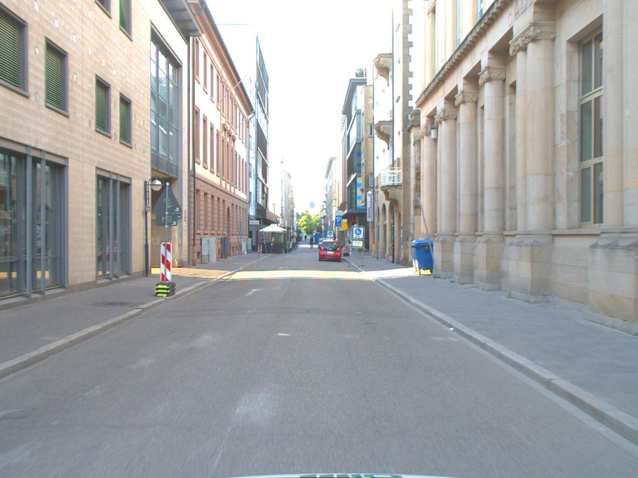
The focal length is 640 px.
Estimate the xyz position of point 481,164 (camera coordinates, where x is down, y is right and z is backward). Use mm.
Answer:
(-2304, 5244, -20831)

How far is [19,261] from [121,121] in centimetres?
809

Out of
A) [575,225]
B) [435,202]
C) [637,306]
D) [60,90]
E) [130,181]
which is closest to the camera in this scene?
[637,306]

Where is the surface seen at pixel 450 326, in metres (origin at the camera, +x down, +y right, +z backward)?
(1.57, 2.47, -12.09)

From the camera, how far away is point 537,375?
758cm

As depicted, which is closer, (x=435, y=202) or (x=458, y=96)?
(x=458, y=96)

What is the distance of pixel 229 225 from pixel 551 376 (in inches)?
1754

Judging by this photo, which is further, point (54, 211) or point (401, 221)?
point (401, 221)

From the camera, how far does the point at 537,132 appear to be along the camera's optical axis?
14.3m

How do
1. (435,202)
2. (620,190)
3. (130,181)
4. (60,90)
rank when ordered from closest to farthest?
(620,190)
(60,90)
(130,181)
(435,202)

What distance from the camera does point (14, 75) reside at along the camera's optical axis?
14.0 metres

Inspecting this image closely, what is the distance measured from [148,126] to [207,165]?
13921 millimetres

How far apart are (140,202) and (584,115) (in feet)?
51.8

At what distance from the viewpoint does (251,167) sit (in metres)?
69.4

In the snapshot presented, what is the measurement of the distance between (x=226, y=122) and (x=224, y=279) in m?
23.6

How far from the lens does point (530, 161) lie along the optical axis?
14649mm

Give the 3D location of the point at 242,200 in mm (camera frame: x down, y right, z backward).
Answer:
(-3317, -6943, -58026)

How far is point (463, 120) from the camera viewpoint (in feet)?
69.4

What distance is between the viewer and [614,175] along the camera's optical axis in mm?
10633

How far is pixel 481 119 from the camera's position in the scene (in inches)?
818

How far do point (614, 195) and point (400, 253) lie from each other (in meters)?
26.8

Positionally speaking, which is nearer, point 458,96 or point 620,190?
point 620,190

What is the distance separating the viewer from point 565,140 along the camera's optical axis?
13.9 m
